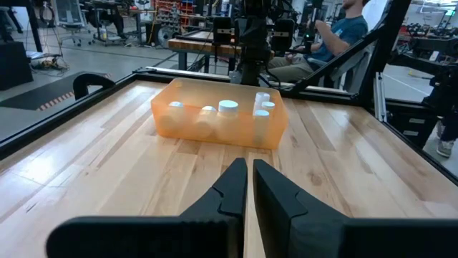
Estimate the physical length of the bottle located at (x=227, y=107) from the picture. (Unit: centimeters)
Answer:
About 7.6cm.
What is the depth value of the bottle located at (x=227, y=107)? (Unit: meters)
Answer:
About 0.419m.
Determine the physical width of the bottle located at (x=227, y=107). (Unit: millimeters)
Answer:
About 37mm.
